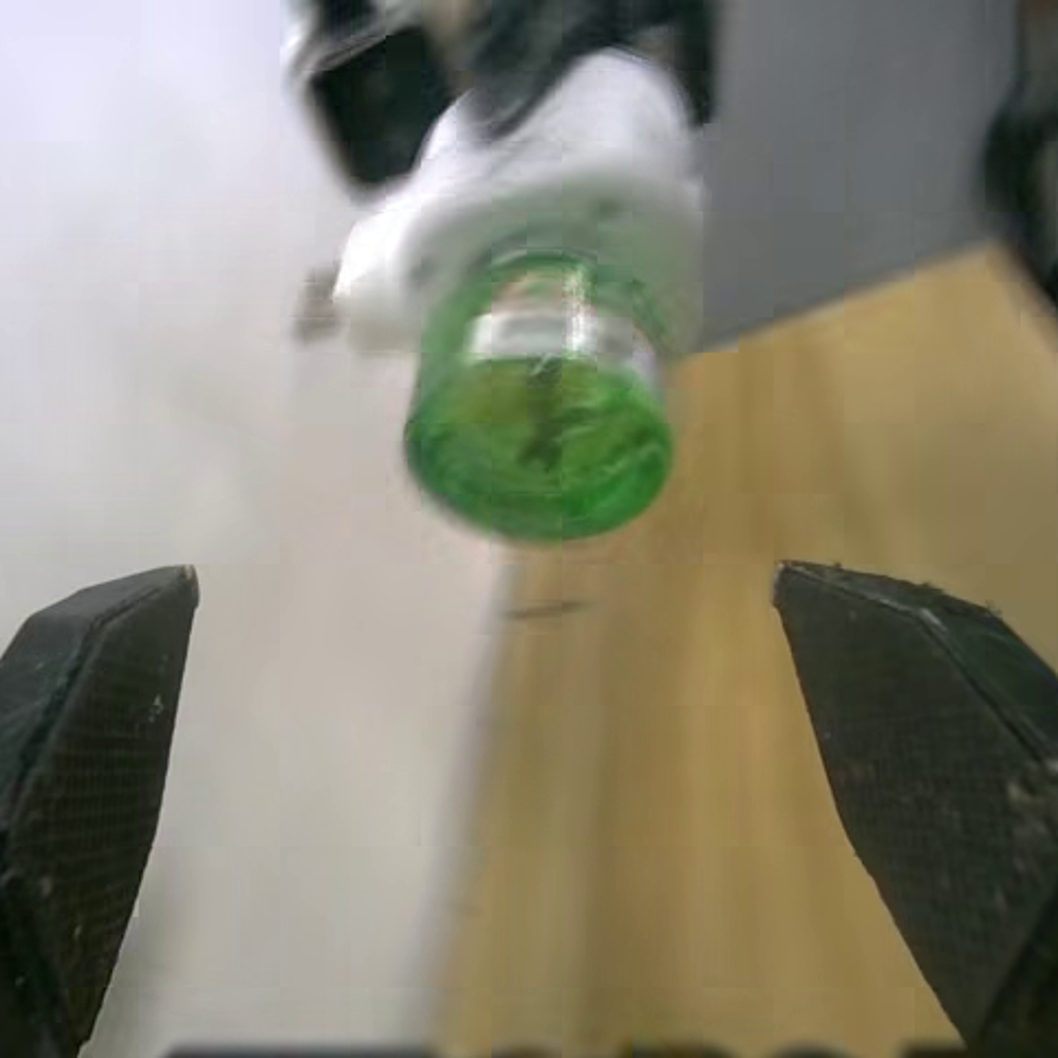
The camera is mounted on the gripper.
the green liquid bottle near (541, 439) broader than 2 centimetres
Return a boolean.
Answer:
True
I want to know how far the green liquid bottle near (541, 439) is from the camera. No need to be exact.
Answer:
The camera is 12 centimetres from the green liquid bottle near (541, 439).
